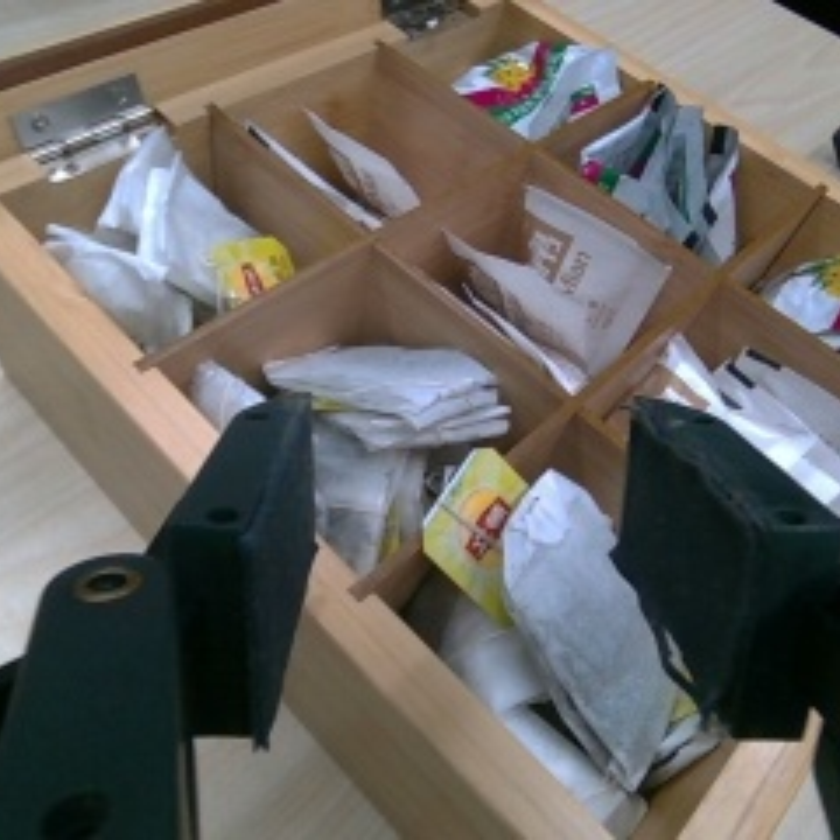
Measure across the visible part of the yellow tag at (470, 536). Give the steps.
Real size ≈ 2.8 cm
Endpoints: (465, 584), (482, 449)
Size in the image = sqrt((482 - 465)^2 + (584 - 449)^2) = 136 px
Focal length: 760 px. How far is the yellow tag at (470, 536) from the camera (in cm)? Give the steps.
Depth = focal length * real size / size in the image = 760 * 2.8 / 136 = 15.6 cm
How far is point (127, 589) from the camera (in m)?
0.069
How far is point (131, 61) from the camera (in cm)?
21.4
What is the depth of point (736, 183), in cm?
26.3
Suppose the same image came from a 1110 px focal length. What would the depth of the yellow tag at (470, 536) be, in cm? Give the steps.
Depth = focal length * real size / size in the image = 1110 * 2.8 / 136 = 22.9 cm
